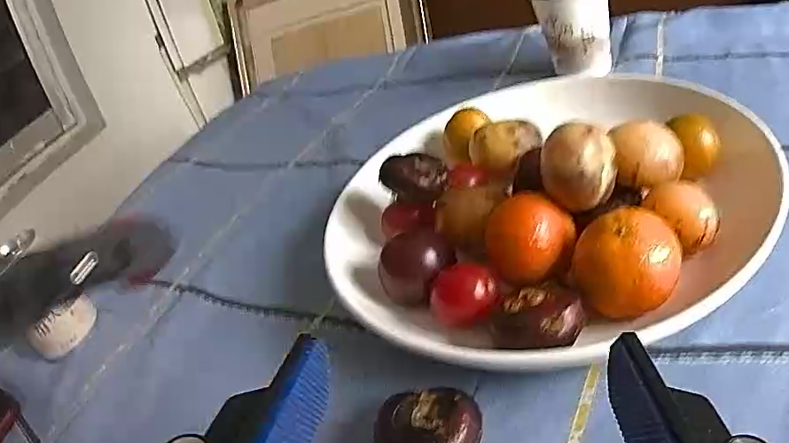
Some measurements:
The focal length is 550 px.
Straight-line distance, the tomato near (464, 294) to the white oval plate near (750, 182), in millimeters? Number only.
163
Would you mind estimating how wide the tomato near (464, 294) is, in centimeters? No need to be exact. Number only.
3
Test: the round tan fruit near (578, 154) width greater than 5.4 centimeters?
No.
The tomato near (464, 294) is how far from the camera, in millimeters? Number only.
240
